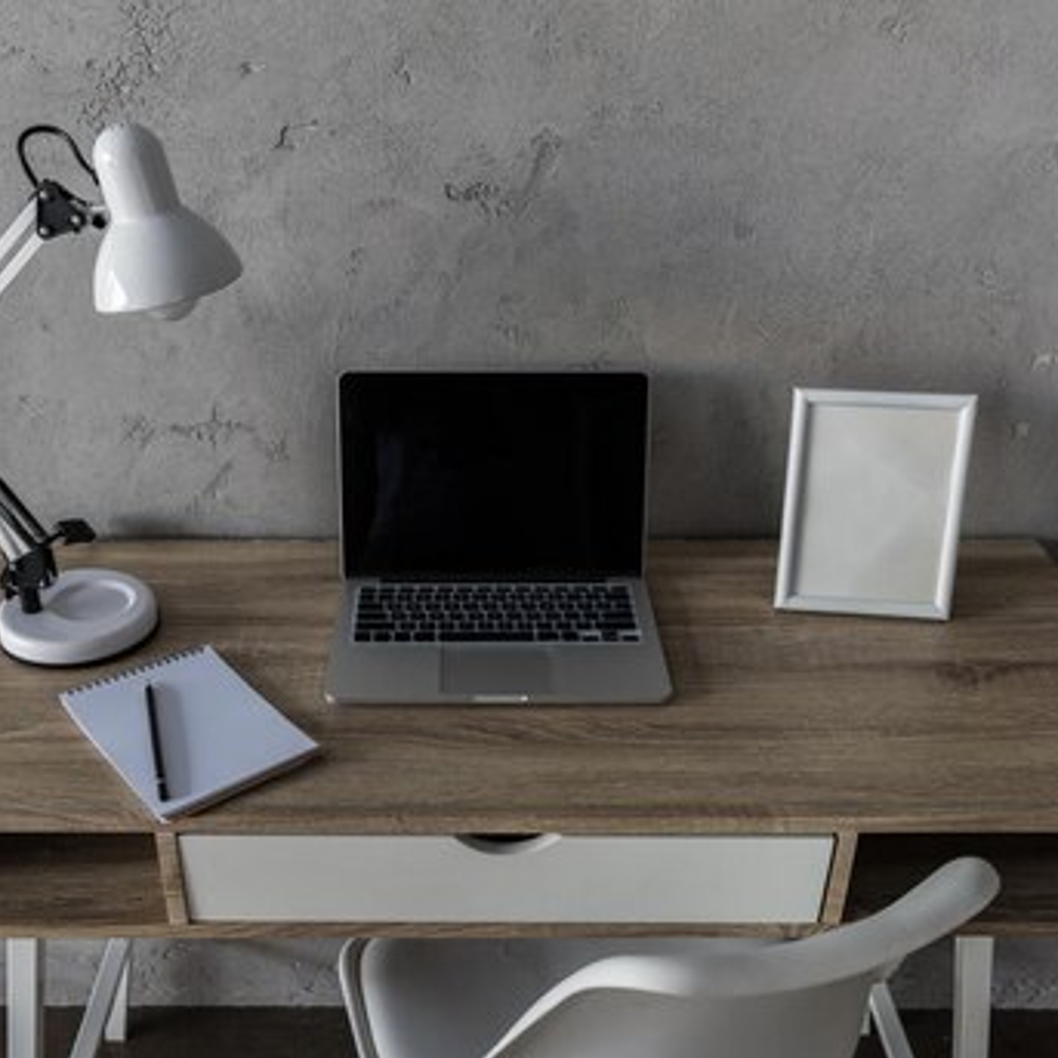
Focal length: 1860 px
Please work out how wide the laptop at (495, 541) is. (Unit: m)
0.303 m
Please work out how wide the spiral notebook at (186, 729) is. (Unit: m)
0.156 m
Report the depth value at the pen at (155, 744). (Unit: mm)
1608 mm
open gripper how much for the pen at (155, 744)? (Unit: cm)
0.8 cm
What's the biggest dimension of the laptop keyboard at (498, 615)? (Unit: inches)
10.7 in
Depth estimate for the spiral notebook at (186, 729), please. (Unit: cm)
164.2 cm
